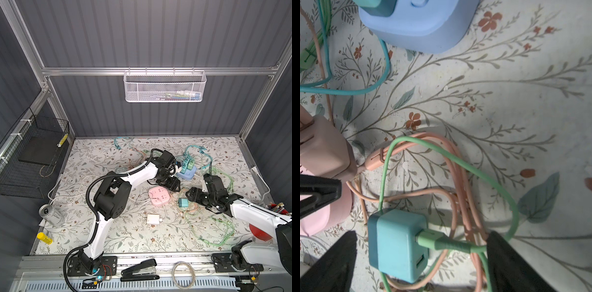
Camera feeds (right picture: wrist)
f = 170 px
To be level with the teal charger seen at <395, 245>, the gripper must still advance 19 millimetres.
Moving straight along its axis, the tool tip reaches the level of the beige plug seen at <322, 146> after 51 millimetres.
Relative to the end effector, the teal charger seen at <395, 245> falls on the left.
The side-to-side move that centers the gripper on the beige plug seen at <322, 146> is 72 millimetres left.
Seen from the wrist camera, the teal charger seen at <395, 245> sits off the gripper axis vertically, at 33 millimetres down.
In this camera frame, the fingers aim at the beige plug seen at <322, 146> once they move up.
